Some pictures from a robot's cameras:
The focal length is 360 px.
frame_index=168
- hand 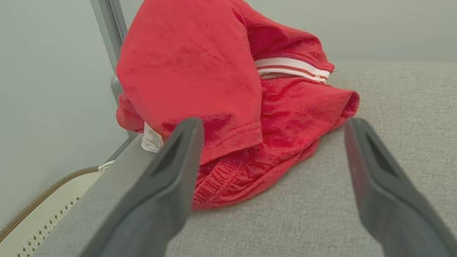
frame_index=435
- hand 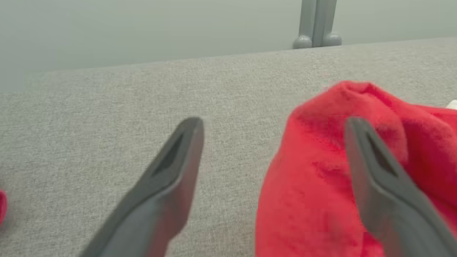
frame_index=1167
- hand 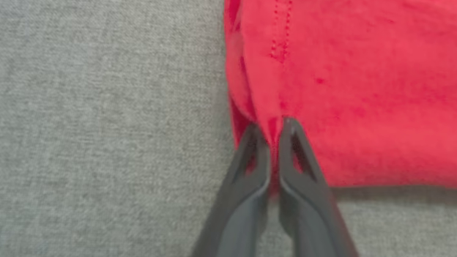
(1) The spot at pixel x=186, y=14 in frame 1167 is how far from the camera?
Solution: About 138 mm.
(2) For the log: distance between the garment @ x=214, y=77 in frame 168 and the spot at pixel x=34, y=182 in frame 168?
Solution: About 529 mm.
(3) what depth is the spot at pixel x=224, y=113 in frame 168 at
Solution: About 284 mm.
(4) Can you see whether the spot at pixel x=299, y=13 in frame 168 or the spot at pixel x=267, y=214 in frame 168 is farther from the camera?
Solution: The spot at pixel x=299, y=13 in frame 168.
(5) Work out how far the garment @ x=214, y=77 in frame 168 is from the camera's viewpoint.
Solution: About 306 mm.
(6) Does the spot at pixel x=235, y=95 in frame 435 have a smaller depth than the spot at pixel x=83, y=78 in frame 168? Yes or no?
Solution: Yes.
